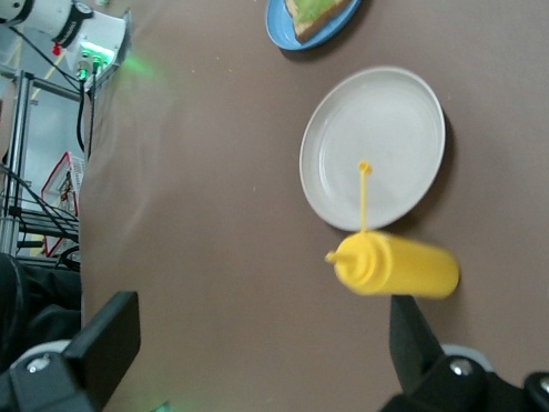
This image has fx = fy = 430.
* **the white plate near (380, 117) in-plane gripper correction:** 0.116 m right / 0.054 m up
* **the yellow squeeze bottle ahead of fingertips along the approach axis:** 0.140 m
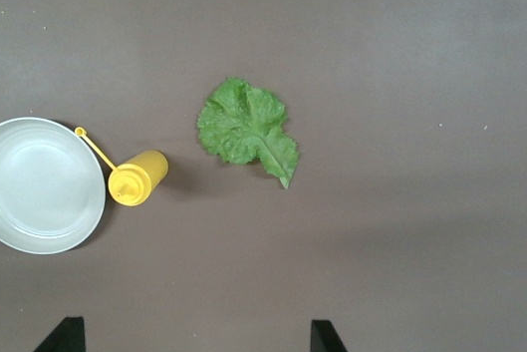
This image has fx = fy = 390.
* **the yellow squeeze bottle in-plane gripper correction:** 0.084 m left / 0.041 m up
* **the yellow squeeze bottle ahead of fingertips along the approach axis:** 0.252 m
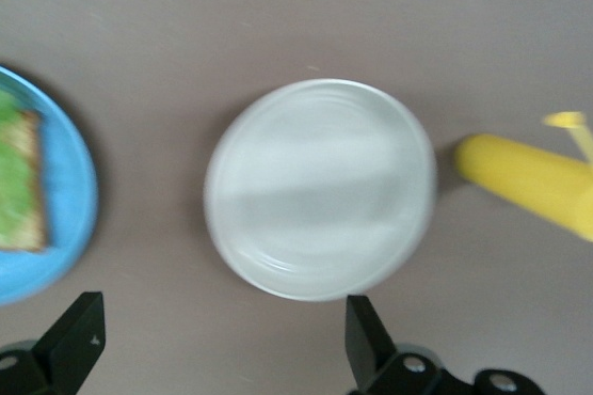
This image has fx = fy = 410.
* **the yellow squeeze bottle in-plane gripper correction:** 0.227 m right / 0.022 m up
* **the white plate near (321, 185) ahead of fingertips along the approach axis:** 0.196 m
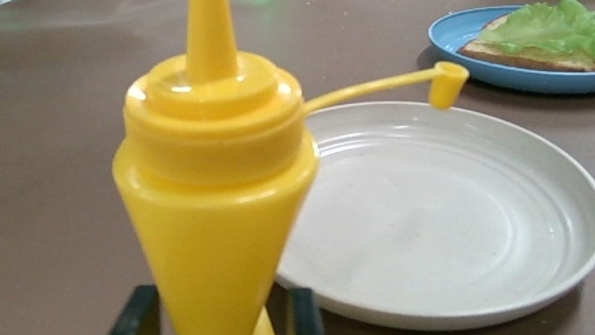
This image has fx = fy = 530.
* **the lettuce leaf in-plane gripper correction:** 0.276 m right / 0.107 m up
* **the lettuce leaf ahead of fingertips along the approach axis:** 0.303 m
